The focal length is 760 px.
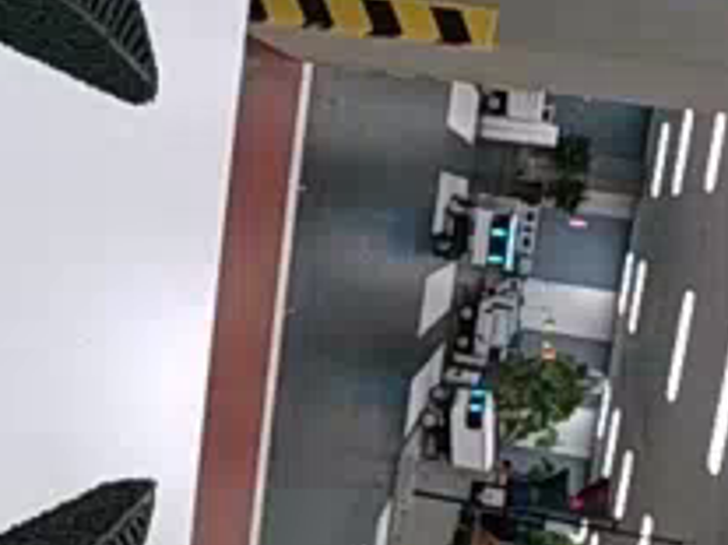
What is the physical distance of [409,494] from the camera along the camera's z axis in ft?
23.166

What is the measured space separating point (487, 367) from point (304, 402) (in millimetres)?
5855

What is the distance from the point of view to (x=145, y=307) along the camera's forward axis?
0.466 meters

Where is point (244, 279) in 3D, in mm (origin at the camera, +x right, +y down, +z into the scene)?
(-432, 28, 2900)

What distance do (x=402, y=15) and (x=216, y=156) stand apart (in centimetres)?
163.8

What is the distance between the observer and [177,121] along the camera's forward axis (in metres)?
0.468

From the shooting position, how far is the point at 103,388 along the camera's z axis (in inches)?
17.15

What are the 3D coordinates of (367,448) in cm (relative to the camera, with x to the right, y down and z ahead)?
(3.9, 124.2, 538.6)

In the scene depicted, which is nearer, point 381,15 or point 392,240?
point 381,15

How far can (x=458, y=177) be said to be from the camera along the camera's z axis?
25.763 feet

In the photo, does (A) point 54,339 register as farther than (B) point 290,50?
No

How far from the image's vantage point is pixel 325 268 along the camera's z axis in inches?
149.59

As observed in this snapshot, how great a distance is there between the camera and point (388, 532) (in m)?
6.594

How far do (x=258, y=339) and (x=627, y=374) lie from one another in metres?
6.717

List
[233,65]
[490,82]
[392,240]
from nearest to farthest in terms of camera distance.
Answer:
1. [233,65]
2. [490,82]
3. [392,240]

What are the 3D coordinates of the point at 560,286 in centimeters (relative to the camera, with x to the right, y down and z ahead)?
(265.9, 19.0, 1001.9)

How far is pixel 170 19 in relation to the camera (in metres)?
0.442

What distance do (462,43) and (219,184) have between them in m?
1.627

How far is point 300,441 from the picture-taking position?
3854 mm

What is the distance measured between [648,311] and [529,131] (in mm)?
2590

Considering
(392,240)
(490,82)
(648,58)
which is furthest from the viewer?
(392,240)

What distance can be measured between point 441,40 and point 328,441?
2863mm
